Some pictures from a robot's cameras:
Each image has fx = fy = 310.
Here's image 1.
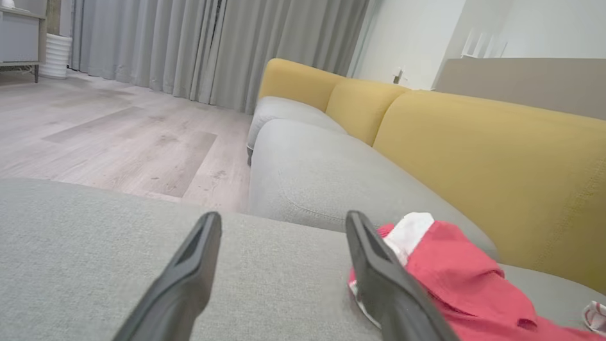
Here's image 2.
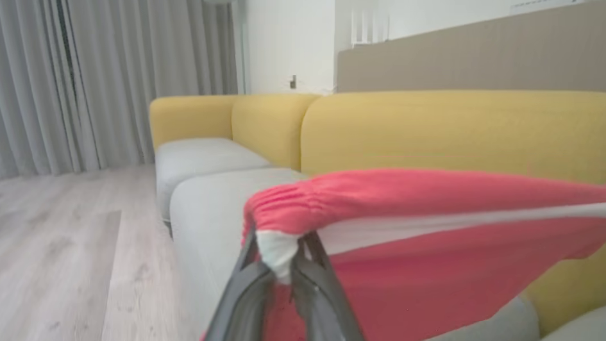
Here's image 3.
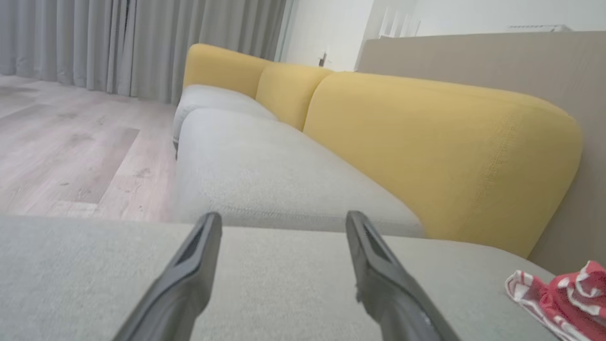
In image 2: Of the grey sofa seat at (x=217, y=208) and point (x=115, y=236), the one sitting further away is point (x=115, y=236).
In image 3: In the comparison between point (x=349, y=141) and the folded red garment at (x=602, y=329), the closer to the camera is the folded red garment at (x=602, y=329).
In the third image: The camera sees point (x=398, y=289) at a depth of 0.07 metres.
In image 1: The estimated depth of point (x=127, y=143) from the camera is 1.60 metres.
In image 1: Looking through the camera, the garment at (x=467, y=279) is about 0.31 metres away.
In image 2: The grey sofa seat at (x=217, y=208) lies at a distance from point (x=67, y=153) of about 2.64 metres.
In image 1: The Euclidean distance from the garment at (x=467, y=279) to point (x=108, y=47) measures 3.86 metres.
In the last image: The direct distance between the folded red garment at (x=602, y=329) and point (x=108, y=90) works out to 3.69 metres.
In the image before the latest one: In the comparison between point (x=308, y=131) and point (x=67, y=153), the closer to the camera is point (x=308, y=131).
